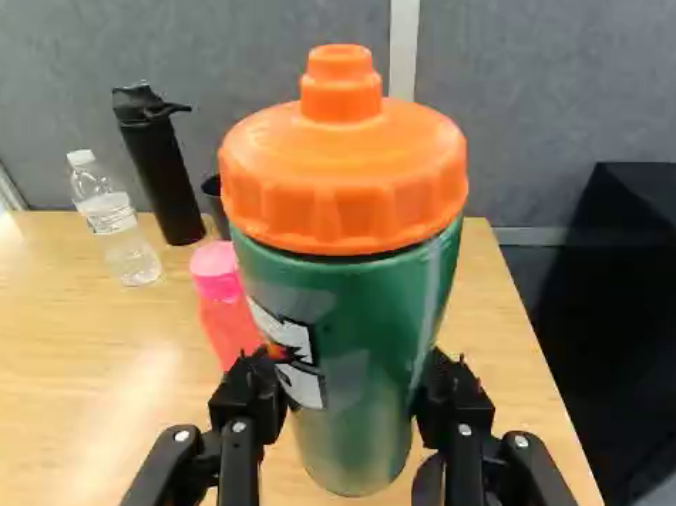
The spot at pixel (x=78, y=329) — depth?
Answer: roughly 48.1 centimetres
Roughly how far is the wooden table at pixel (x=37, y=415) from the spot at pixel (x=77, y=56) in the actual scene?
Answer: roughly 61.4 centimetres
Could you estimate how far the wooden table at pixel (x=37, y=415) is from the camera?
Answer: roughly 36.9 centimetres
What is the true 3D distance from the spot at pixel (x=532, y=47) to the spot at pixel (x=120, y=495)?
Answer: roughly 78.1 centimetres
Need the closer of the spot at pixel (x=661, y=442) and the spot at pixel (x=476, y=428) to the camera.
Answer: the spot at pixel (x=476, y=428)
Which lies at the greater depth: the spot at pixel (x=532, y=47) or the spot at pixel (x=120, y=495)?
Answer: the spot at pixel (x=532, y=47)
